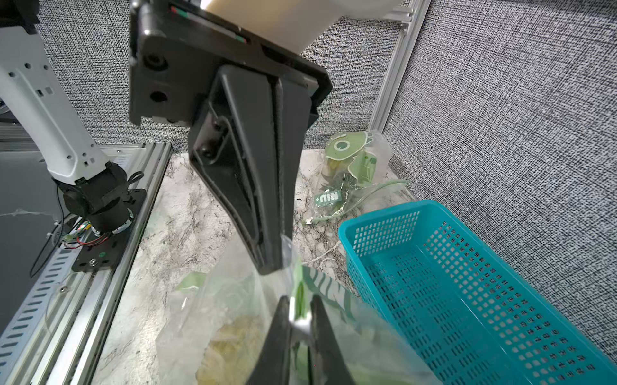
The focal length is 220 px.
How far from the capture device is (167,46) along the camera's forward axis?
0.079 metres

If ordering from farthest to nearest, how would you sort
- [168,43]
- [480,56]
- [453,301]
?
[480,56] → [453,301] → [168,43]

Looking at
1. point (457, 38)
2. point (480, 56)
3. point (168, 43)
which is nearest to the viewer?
point (168, 43)

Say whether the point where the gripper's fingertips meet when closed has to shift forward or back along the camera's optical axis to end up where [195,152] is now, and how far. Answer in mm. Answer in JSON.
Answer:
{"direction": "forward", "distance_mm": 19}

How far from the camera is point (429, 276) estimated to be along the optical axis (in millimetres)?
464

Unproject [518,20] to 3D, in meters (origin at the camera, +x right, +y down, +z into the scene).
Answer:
(0.425, -0.302, 0.419)

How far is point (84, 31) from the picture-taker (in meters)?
0.513

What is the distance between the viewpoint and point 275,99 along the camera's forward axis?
105 millimetres

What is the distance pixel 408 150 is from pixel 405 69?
251mm

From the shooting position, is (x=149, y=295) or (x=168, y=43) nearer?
(x=168, y=43)

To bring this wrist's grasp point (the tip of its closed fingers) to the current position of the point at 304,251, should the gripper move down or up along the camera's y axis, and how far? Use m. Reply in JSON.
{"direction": "down", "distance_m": 0.083}

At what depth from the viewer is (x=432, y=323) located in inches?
15.55

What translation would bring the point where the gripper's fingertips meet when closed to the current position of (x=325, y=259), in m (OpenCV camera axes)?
(0.054, 0.097, 0.375)

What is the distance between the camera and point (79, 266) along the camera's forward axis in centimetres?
39.2

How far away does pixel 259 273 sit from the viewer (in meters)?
0.092

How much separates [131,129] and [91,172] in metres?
0.374

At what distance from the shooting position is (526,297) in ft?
1.149

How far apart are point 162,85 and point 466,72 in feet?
2.200

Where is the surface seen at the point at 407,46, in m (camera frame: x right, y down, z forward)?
(0.331, -0.408, 0.668)

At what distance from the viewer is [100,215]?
413mm

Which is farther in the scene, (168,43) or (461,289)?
(461,289)

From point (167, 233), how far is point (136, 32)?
1.553 feet

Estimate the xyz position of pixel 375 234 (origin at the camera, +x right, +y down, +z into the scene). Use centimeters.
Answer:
(15.7, 9.2, 45.2)

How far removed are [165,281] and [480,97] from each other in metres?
0.763

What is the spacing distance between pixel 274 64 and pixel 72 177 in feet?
1.418

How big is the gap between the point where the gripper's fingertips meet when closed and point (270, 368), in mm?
40

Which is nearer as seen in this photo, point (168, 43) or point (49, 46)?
point (168, 43)
